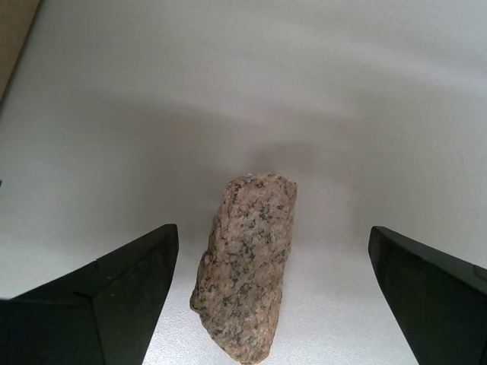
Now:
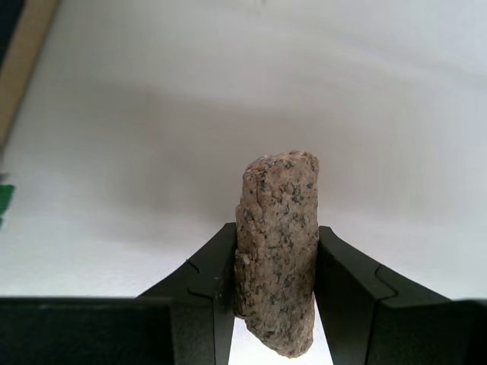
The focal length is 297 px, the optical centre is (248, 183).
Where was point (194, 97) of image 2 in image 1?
[207, 102]
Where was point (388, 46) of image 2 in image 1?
[426, 44]
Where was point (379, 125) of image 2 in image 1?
[414, 134]
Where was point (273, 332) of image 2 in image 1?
moved
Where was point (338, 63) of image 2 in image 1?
[369, 65]
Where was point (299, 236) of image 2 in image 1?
moved
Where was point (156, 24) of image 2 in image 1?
[168, 23]
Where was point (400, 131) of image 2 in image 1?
[438, 142]
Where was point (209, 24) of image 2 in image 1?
[226, 22]
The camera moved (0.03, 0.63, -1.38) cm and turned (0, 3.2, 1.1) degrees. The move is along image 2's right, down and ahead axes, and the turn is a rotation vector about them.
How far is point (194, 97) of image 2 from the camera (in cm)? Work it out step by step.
In image 1: (207, 102)
Lens distortion: small
Without the rotation = (207, 102) rotated by (0, -3.2, -1.1) degrees = (188, 102)
Shift in x = 188 - 194 = -6 px, too small to triangulate
Depth by eye ≈ 14.7 cm
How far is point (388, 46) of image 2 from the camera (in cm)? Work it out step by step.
In image 1: (426, 44)
Lens distortion: small
Without the rotation = (426, 44) rotated by (0, -3.2, -1.1) degrees = (402, 45)
Shift in x = 402 - 388 = 14 px
Pixels from centre = 402 - 248 = 154 px
Depth = (focal length × move right - pixels from centre × move ahead) / shift = (297 × 0.03 - 154 × (-1.38)) / 14 = (8.91 - (-212.52)) / 14 = 221.43 / 14 = 15.8 cm
